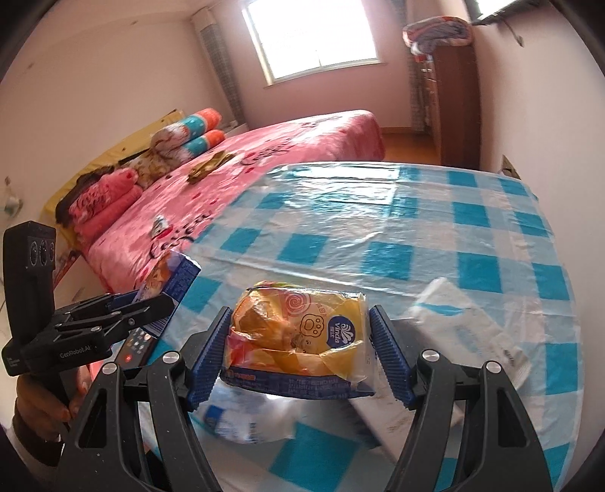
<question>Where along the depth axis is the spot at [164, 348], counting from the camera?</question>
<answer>241 mm</answer>
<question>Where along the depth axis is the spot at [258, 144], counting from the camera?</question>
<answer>1325 mm</answer>
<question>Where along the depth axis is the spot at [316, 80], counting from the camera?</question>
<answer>2216 mm</answer>
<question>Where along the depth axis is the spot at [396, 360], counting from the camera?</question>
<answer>78 mm</answer>
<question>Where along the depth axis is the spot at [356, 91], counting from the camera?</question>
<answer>2153 mm</answer>
